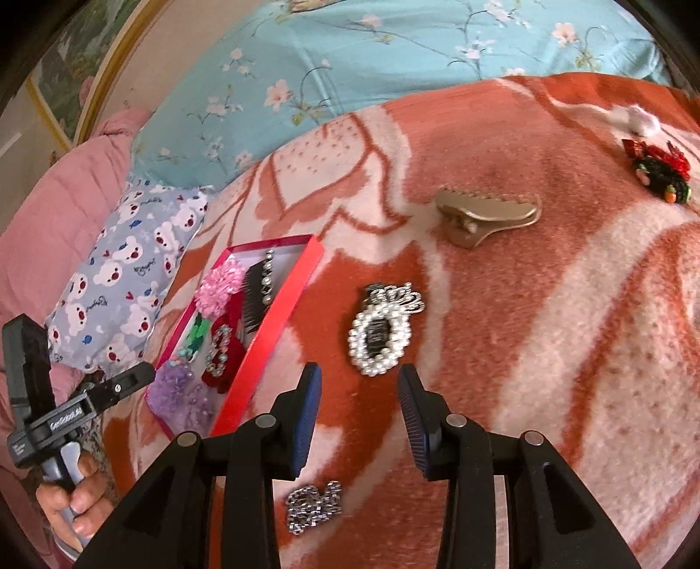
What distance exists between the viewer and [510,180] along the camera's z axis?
0.228 metres

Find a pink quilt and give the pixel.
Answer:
(44, 228)

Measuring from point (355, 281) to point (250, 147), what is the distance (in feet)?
1.431

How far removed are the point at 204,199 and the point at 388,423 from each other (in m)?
0.689

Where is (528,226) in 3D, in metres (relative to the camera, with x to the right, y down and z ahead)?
(0.149, -0.064, 0.192)

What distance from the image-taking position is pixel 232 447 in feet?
0.209

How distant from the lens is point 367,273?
11.11 inches

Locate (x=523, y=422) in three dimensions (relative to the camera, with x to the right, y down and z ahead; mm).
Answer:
(92, 66, 116)

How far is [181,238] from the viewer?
54.6 cm

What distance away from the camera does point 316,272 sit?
0.305 metres

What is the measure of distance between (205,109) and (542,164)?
61.4 cm

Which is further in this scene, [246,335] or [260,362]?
[246,335]

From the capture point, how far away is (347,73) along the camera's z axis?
0.346m

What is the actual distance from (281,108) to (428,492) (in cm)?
58.9

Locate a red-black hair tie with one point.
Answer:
(661, 171)

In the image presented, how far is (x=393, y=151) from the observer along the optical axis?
0.362 metres

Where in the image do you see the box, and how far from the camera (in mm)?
(271, 324), 256 mm

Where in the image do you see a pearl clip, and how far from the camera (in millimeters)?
(381,337), 220 millimeters

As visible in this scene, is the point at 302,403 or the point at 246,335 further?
the point at 246,335

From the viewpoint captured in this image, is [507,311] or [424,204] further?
[424,204]

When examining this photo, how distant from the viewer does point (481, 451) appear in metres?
0.062
